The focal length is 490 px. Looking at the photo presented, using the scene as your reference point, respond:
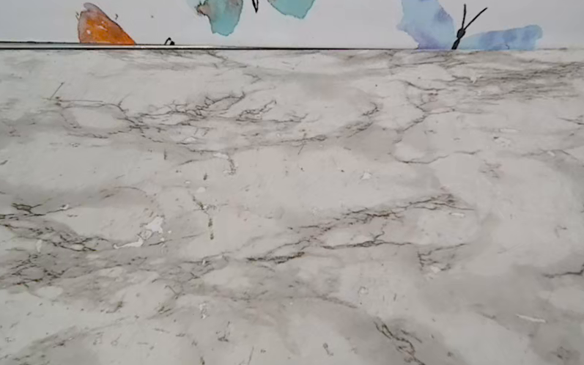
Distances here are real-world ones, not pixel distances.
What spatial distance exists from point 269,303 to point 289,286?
0.52 inches

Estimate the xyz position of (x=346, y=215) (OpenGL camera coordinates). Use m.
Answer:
(0.032, -0.018, -0.282)

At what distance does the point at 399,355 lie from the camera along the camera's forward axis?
0.216 m

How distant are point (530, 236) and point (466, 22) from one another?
0.247m

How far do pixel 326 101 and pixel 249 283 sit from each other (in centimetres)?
17.6

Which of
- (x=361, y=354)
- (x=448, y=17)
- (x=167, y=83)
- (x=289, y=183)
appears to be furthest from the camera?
(x=448, y=17)

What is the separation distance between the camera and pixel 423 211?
0.283m

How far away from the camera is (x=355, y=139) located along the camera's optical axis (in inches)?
13.38

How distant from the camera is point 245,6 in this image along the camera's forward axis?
0.459 metres

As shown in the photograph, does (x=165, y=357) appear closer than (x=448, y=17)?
Yes

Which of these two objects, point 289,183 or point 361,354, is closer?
point 361,354

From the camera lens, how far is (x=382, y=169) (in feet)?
1.024

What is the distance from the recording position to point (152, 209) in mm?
292

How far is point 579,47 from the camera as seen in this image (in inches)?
17.83

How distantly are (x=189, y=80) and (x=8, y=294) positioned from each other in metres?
0.217

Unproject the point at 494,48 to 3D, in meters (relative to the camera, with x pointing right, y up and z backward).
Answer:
(0.191, 0.117, -0.461)

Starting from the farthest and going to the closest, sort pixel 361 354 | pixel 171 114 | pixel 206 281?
1. pixel 171 114
2. pixel 206 281
3. pixel 361 354

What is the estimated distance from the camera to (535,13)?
439 millimetres

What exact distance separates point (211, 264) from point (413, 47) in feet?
1.003

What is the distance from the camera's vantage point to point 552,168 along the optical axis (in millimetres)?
310

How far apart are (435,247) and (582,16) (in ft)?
1.009

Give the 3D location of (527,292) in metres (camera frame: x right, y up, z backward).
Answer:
(0.115, -0.050, -0.238)
